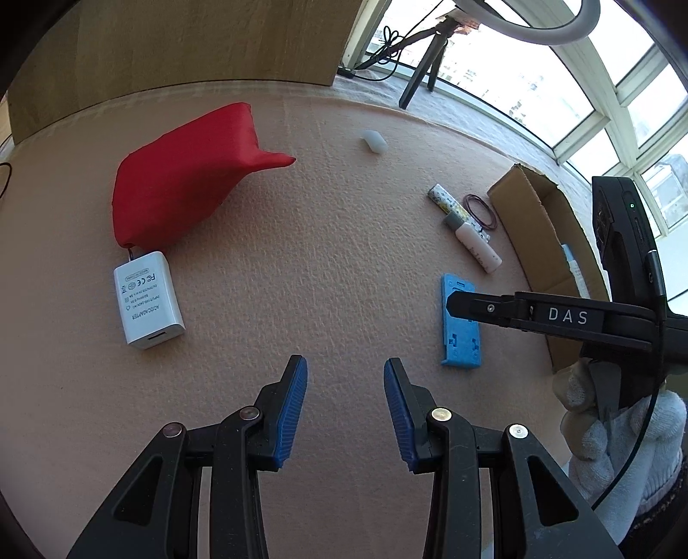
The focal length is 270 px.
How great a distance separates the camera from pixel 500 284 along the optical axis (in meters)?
0.249

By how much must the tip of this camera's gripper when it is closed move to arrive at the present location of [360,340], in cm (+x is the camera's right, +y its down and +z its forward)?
(1.1, 0.0, 4.8)

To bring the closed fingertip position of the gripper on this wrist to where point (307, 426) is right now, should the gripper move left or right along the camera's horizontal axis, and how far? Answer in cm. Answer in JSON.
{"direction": "left", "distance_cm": 2.3}

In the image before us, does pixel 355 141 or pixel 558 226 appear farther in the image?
pixel 558 226

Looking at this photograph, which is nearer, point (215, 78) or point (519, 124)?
point (215, 78)

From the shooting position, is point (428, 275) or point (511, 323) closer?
point (511, 323)

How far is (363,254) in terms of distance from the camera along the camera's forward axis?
206mm

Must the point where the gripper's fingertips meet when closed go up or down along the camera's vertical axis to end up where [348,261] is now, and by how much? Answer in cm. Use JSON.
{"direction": "up", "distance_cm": 5.6}

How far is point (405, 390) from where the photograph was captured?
9.2cm

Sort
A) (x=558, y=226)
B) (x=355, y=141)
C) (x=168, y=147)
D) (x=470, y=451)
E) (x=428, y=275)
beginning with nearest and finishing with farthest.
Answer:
1. (x=470, y=451)
2. (x=168, y=147)
3. (x=428, y=275)
4. (x=355, y=141)
5. (x=558, y=226)

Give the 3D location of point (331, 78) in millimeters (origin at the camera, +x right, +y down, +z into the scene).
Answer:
(-19, -297, 290)

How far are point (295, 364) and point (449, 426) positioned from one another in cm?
6.9

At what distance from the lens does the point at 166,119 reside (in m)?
0.194

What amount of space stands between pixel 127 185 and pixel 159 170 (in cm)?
3.6

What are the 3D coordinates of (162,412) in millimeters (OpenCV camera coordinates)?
(-111, 75, 121)

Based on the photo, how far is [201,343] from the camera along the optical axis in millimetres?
145

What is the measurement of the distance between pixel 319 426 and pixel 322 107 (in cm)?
32.6

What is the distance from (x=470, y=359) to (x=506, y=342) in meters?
0.066

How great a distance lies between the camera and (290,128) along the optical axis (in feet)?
0.774

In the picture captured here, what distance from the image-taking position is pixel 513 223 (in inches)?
10.89

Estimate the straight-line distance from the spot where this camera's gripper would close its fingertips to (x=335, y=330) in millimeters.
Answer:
47

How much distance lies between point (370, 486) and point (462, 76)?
76.7 centimetres

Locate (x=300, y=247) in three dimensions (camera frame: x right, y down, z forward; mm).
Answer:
(-32, -30, 190)

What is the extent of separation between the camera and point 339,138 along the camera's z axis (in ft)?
0.827

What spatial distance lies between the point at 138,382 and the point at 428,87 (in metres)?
0.637

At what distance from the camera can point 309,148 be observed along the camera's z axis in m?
0.231

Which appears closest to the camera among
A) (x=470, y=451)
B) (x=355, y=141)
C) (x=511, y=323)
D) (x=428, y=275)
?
(x=470, y=451)
